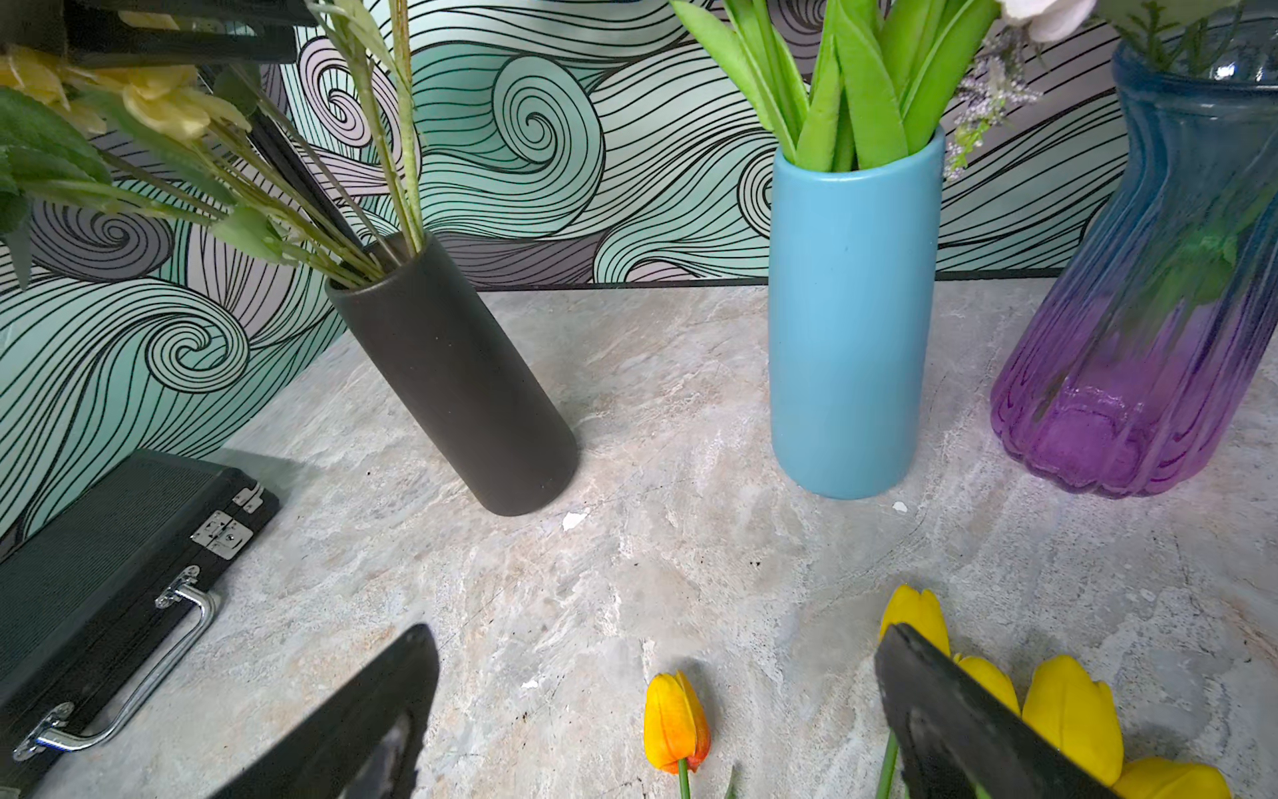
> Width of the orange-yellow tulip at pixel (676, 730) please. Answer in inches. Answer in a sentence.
The breadth of the orange-yellow tulip at pixel (676, 730) is about 1.3 inches.
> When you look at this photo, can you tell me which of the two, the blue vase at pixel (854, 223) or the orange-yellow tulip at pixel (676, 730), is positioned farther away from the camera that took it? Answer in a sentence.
Of the blue vase at pixel (854, 223) and the orange-yellow tulip at pixel (676, 730), the one farther from the camera is the orange-yellow tulip.
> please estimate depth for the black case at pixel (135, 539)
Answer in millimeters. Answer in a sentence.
The depth of the black case at pixel (135, 539) is 397 millimeters.
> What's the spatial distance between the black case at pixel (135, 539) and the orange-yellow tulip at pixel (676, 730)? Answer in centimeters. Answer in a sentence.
The black case at pixel (135, 539) and the orange-yellow tulip at pixel (676, 730) sit about 50.0 centimeters from each other.
